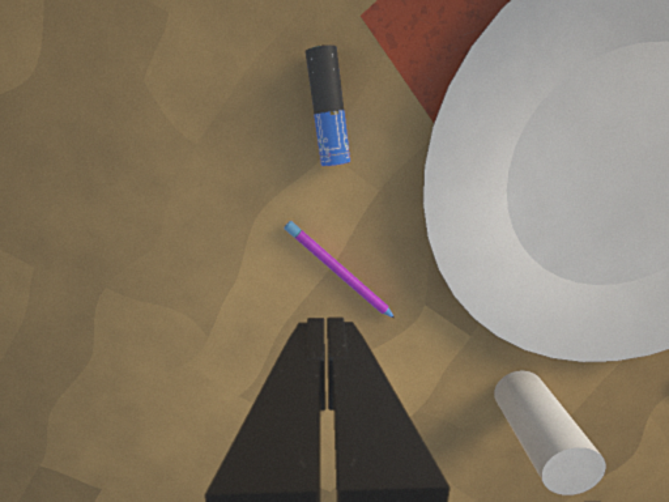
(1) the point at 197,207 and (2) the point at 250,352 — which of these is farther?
(2) the point at 250,352

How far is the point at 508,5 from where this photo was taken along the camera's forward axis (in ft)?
0.670

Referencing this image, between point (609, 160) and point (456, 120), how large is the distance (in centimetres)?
10.5

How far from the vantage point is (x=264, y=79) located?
230mm

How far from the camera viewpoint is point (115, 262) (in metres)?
0.268

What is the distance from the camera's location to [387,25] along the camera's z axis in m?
0.220

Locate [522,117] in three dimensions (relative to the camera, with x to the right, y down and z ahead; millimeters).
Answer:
(114, -81, 230)

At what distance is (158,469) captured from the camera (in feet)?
1.080

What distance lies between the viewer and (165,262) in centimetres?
26.8

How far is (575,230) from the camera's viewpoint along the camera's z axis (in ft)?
0.836

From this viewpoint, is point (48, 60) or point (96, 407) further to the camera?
point (96, 407)

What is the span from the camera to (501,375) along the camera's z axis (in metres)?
0.297

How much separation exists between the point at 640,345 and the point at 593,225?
98mm

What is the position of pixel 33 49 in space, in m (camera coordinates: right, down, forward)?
(-0.179, -0.120, 0.225)

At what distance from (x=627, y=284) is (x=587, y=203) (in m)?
0.070

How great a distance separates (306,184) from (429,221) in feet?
0.273

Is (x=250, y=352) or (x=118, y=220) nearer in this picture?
(x=118, y=220)
